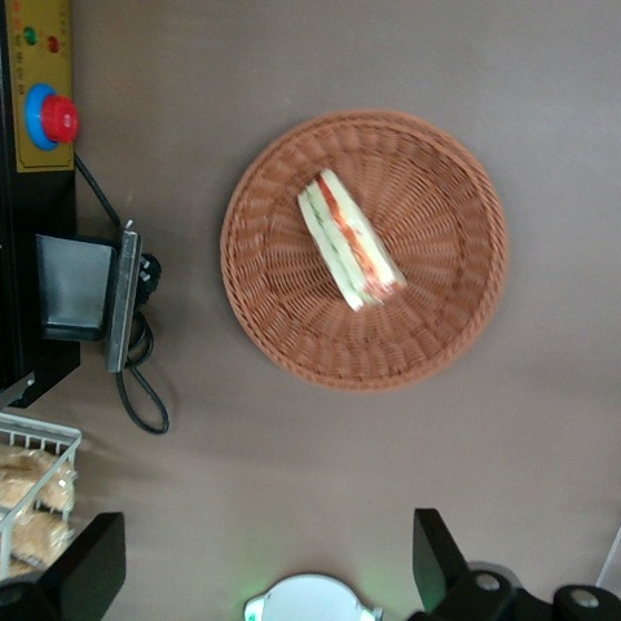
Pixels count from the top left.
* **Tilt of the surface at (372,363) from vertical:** 43°
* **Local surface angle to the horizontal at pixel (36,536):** 33°
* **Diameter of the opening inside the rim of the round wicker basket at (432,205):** 277 millimeters
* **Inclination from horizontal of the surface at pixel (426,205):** 7°
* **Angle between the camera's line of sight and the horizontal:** 73°
